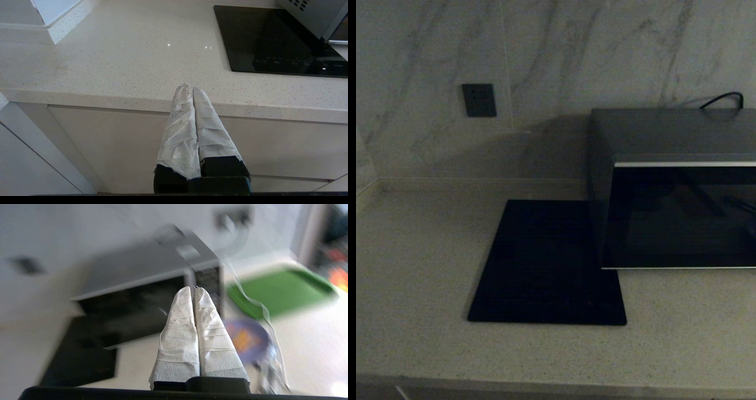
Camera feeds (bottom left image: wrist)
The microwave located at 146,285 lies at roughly 550 mm from the camera.
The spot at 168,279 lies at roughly 551 mm from the camera.
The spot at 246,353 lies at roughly 585 mm from the camera.
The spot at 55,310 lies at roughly 995 mm from the camera.
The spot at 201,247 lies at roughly 605 mm from the camera.
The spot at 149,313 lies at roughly 623 mm from the camera.
